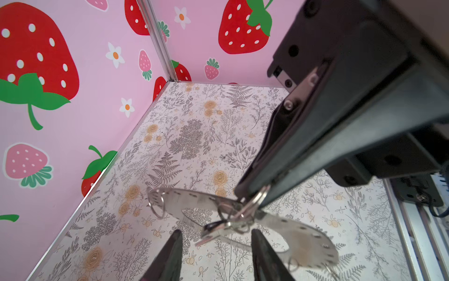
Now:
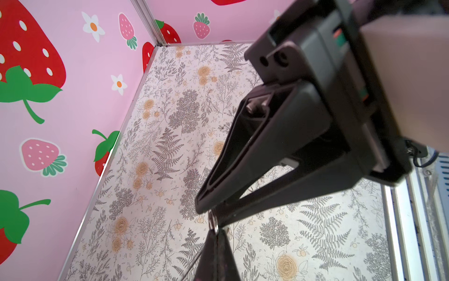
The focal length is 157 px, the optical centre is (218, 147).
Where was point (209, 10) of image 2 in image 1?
[220, 57]
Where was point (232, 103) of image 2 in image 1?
[235, 134]
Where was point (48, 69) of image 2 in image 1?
[62, 81]
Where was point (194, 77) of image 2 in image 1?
[200, 109]
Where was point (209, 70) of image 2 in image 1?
[215, 104]
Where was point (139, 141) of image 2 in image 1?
[135, 163]
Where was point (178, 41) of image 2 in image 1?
[189, 80]
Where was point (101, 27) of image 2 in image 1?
[122, 57]
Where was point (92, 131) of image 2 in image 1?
[89, 147]
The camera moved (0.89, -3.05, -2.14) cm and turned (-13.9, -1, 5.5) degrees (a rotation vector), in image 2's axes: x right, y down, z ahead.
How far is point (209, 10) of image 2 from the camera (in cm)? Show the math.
In image 1: (220, 57)
Lens distortion: small, but non-square pixels can throw off triangulation
Estimated depth: about 54.7 cm
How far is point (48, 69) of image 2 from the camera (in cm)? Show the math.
In image 1: (62, 81)
Lens distortion: small
With the camera's turn undone = (62, 81) rotated by (13.9, 1, -5.5) degrees = (39, 50)
Disparity in y = 50 - 69 = -19 px
Pixels from centre = 50 - 147 = -97 px
Depth = (focal length * move down - pixels from centre * move ahead) / disparity = (157 * (-3.05) - (-97) * (-2.14)) / (-19) = (-478.85 - 207.58) / (-19) = -686.43 / (-19) = 36.1 cm
